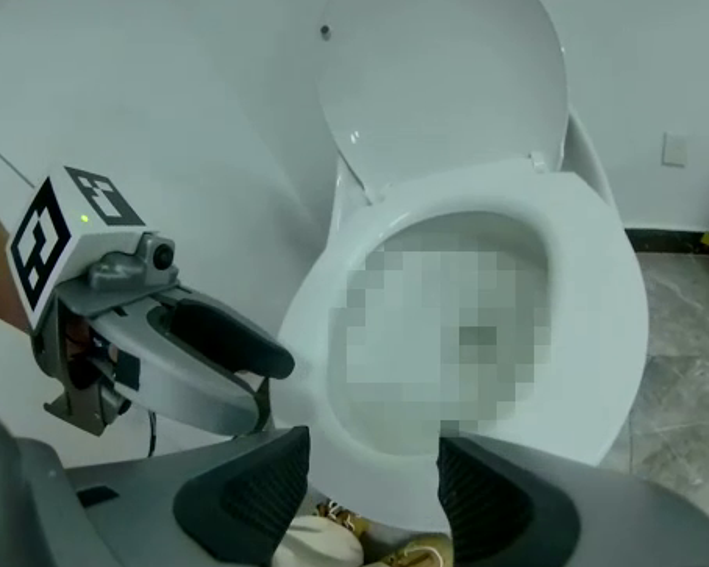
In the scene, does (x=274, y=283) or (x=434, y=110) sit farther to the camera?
(x=274, y=283)

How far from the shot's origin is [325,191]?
96.6 centimetres

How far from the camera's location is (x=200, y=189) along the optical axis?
704 millimetres

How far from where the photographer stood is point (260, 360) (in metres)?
0.17

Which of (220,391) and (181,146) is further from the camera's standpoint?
(181,146)

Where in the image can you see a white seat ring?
(603, 297)

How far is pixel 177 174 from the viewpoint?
25.31 inches

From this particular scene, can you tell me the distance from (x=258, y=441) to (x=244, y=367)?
0.12m

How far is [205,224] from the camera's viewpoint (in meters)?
0.73

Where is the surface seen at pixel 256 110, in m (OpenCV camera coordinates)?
(-0.382, -0.667, 0.786)

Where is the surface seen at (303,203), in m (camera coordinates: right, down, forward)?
(-0.224, -0.350, 1.017)

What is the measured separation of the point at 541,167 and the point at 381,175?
0.25 meters

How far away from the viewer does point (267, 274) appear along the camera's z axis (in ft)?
2.97

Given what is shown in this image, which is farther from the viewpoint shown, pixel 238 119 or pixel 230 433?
pixel 238 119

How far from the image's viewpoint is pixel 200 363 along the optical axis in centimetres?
9.7

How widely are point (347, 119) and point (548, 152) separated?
0.32 meters

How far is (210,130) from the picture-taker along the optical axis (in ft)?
2.29

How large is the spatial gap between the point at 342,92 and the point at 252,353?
41.6cm
